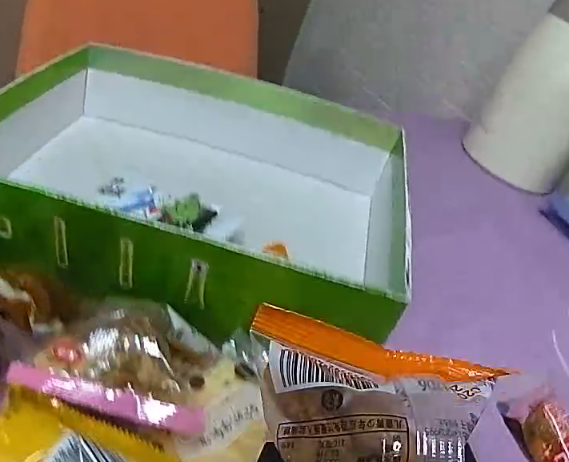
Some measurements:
Which is nearest the camera out of the point at (97, 243) and the point at (217, 93)?
the point at (97, 243)

i need the depth for the point at (354, 431)
about 4 inches

The point at (360, 231) farther than the point at (109, 399) by?
about 8 inches

I'd like the distance from the camera to the point at (243, 378).
about 8 inches

Could you check if the point at (53, 210) is closer to the camera than 20 inches? Answer yes or no.
yes

Distance between the point at (217, 93) and the point at (354, 431) please
about 13 inches

